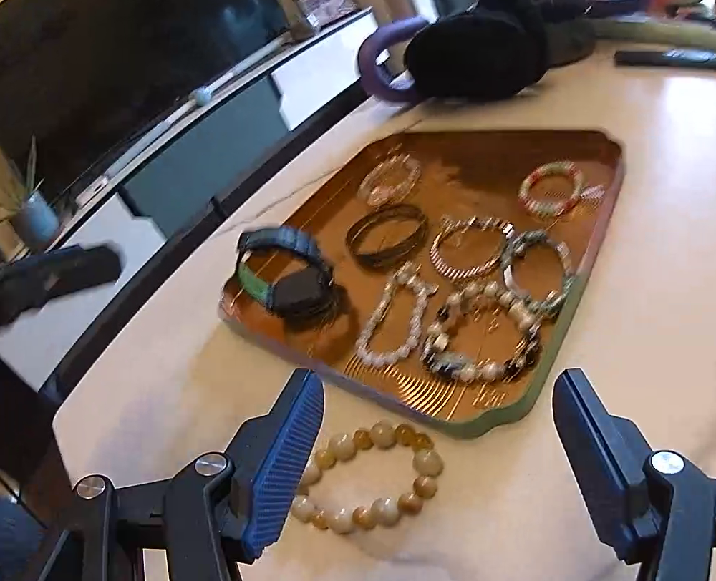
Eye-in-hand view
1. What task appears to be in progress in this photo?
The gripper appears to be moving bracelets into or out of a tray.
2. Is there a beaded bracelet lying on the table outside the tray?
Yes, a beaded bracelet is lying on the table outside the tray.
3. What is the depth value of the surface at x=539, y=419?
about 18 centimetres
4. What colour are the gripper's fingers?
The gripper's fingers are black with a bluish tint.
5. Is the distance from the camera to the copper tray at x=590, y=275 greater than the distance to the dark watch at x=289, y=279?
no
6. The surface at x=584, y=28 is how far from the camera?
about 42 centimetres
